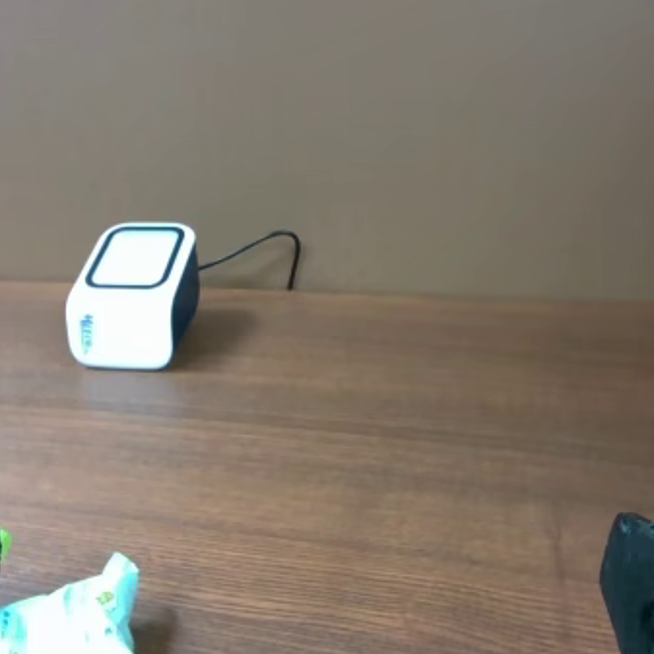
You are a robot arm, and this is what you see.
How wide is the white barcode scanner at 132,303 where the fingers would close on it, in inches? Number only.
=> 4.1
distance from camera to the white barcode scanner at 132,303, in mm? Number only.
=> 492
